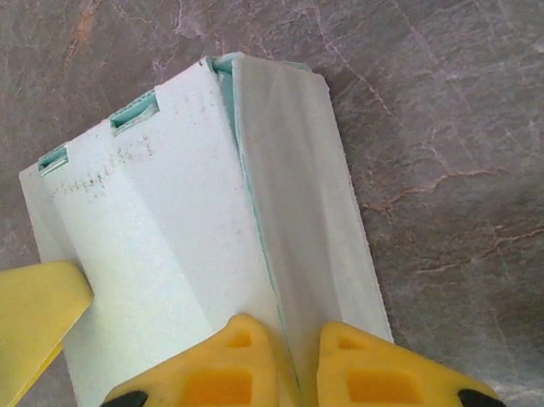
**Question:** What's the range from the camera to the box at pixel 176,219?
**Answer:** 0.100m

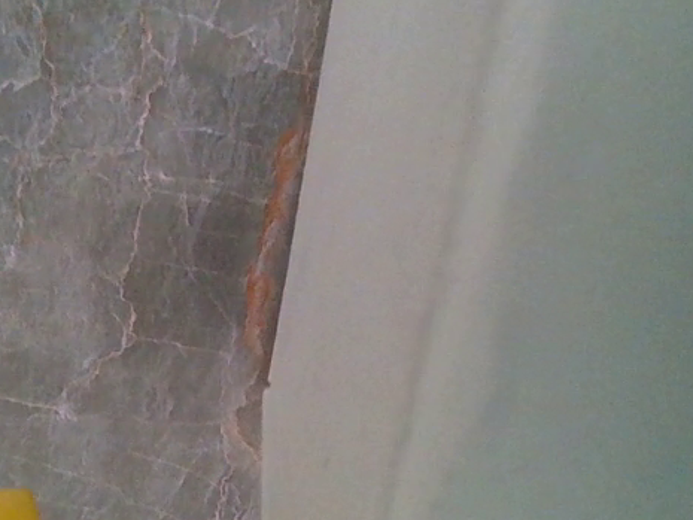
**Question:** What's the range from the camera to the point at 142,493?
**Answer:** 0.145m

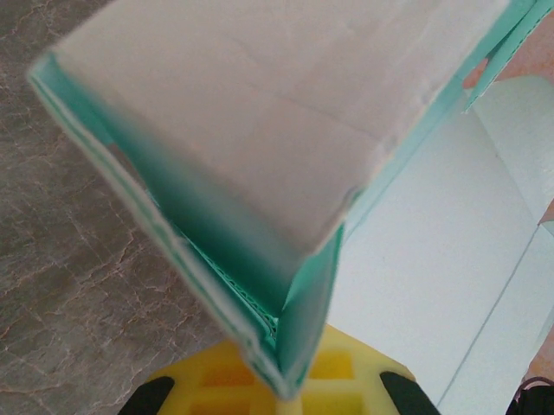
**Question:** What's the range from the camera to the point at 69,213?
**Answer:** 0.178m

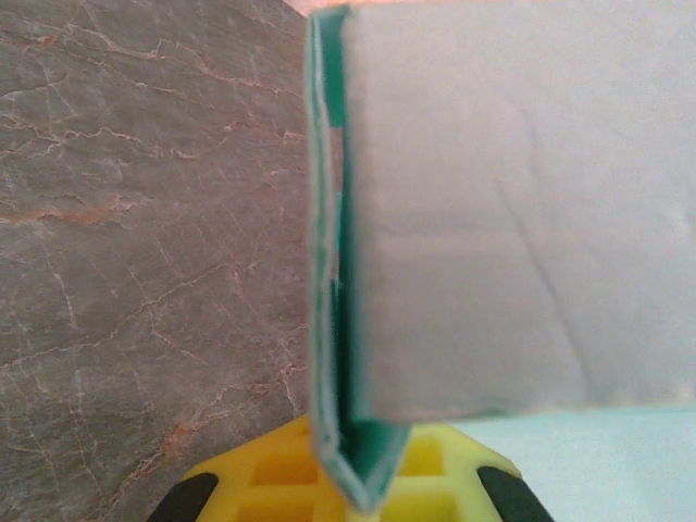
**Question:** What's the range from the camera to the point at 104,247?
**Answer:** 0.180m

